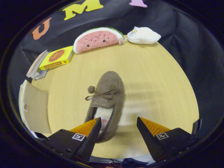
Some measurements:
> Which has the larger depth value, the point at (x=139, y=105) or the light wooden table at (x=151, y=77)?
The light wooden table at (x=151, y=77).
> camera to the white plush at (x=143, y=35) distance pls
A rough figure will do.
About 30 centimeters.
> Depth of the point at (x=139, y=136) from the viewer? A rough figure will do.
About 17 centimeters.
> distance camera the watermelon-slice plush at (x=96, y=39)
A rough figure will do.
About 34 centimeters.
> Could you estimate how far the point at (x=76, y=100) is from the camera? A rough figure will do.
About 26 centimeters.
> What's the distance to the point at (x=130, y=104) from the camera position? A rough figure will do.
About 23 centimeters.
